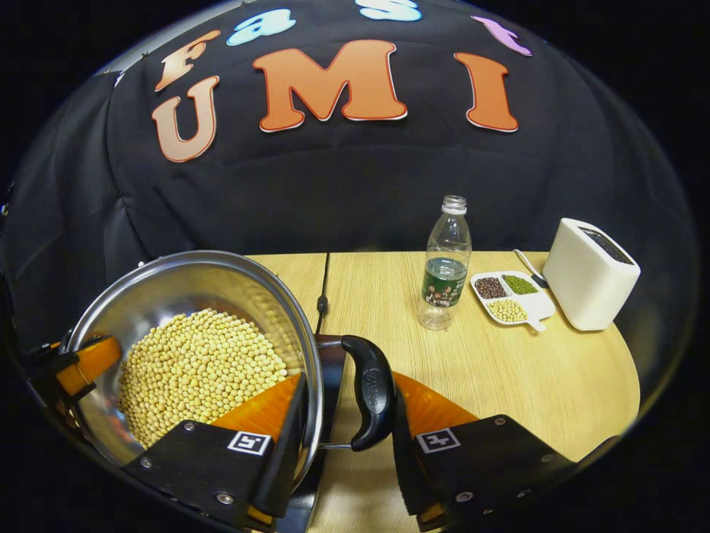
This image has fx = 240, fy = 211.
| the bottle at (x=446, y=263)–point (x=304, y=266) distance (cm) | 39.3 |
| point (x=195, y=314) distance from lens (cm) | 22.2 |
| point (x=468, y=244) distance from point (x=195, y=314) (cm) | 33.5 |
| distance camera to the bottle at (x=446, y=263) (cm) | 29.3 |
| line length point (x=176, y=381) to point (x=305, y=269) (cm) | 45.1 |
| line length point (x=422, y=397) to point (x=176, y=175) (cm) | 87.0 |
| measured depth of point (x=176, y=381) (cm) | 15.6 |
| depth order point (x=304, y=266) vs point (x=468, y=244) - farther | point (x=304, y=266) |
